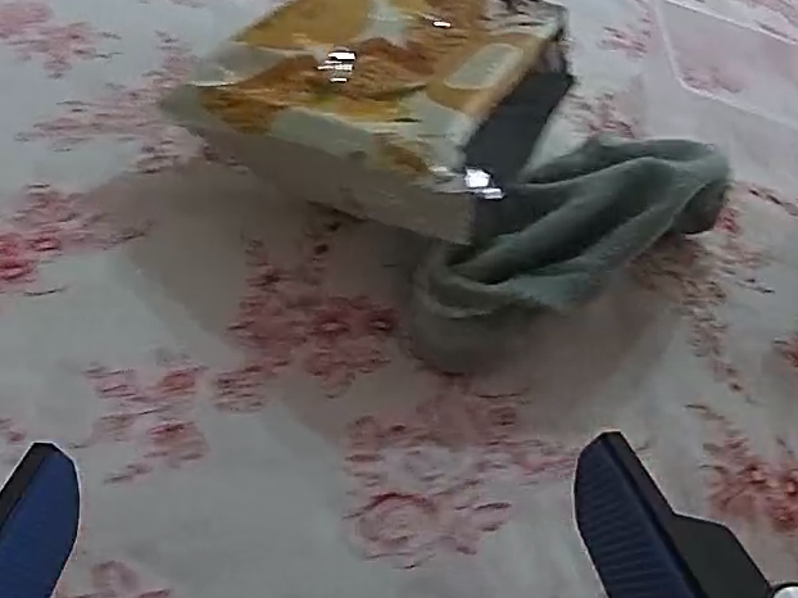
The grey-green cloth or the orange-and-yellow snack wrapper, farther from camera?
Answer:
the orange-and-yellow snack wrapper
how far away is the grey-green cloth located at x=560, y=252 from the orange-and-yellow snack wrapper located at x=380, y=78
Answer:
7 cm
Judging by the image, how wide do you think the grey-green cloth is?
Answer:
3 cm
